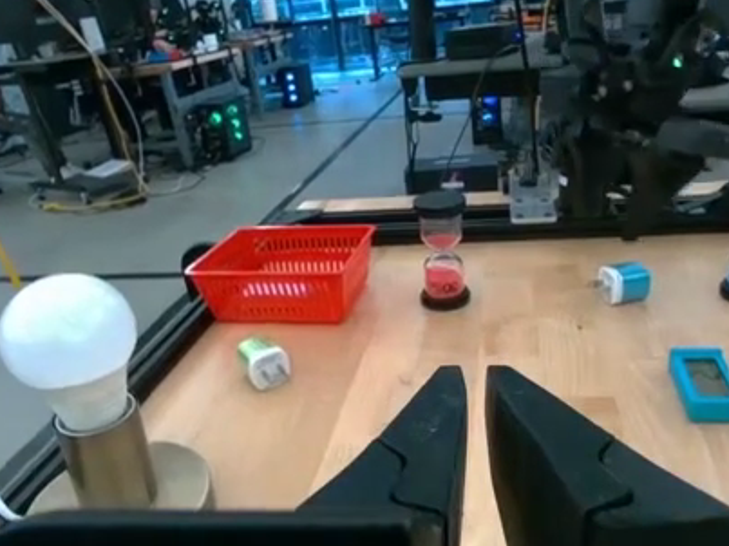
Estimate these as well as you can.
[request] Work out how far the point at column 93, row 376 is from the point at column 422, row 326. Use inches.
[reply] approx 11.2 in
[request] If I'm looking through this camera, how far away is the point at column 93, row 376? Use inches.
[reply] Estimated at 11.3 in.
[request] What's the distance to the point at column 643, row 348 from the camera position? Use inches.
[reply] I'd say 16.9 in.
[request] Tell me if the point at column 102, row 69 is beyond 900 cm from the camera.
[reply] no
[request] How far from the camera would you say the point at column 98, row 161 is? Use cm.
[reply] Looks like 414.0 cm.
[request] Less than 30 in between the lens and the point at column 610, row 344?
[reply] yes
